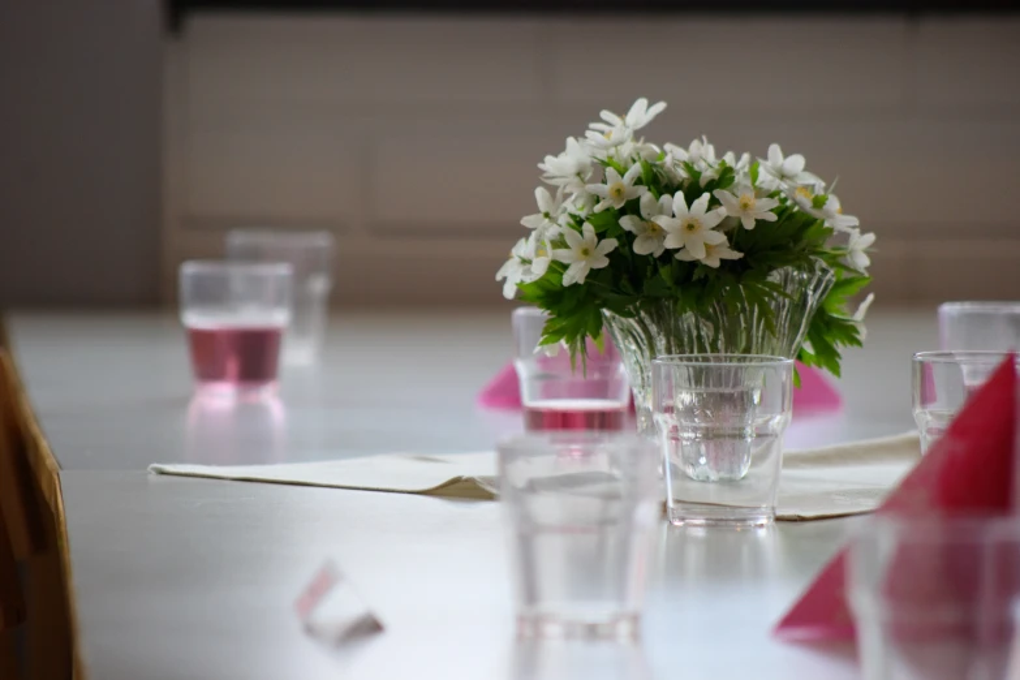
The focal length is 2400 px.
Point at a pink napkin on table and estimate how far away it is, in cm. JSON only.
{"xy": [804, 396], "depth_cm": 174.5}
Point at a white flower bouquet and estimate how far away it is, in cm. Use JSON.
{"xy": [684, 237], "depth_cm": 121.1}
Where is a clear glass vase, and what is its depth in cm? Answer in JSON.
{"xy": [714, 330], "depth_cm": 125.0}
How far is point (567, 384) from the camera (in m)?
1.420
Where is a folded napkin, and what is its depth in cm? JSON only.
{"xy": [477, 474], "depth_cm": 129.5}
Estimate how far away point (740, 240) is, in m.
1.237
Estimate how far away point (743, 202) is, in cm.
121.6
